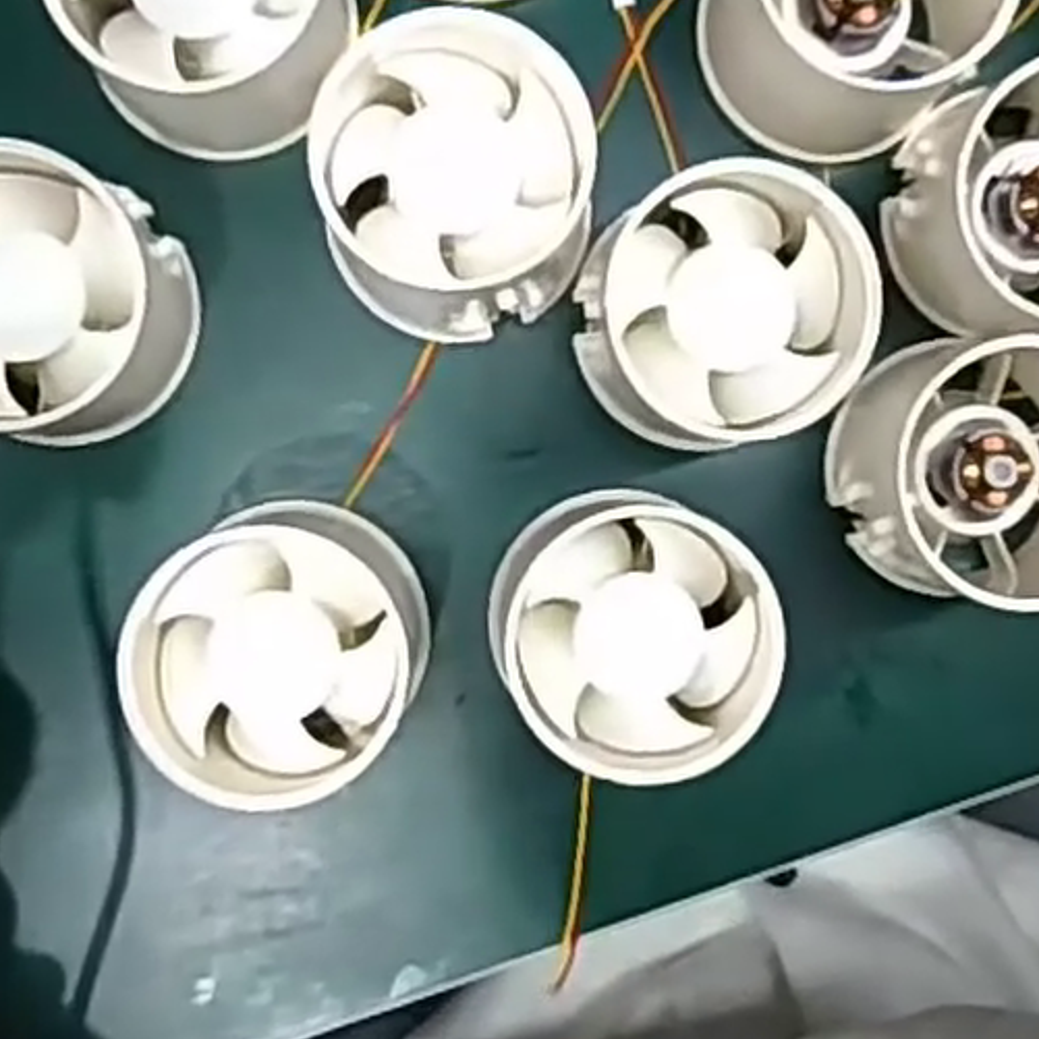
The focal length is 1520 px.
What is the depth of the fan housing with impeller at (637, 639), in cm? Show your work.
Edge pixels: (488, 632), (786, 632)
Actual size: about 6.0 cm
Size in the image = 786 - 488 = 298 px
Depth = focal length * actual size / size in the image = 1520 * 6.0 / 298 = 30.6 cm
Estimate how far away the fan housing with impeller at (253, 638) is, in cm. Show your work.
Edge pixels: (116, 652), (430, 652)
Actual size: about 6.2 cm
Size in the image = 430 - 116 = 314 px
Depth = focal length * actual size / size in the image = 1520 * 6.2 / 314 = 30.0 cm
